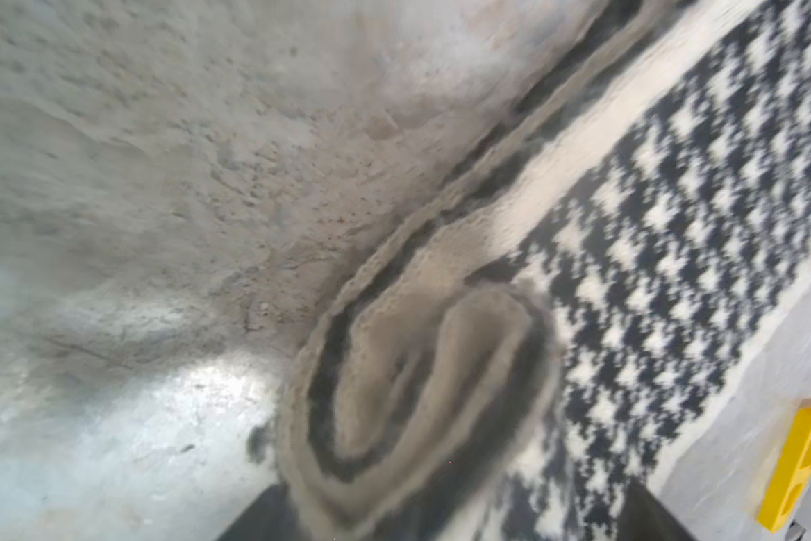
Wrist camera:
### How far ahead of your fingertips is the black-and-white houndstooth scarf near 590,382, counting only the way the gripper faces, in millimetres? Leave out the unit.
69

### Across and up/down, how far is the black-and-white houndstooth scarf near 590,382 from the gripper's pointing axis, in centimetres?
right 5, down 4

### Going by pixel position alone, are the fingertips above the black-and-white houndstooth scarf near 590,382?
no

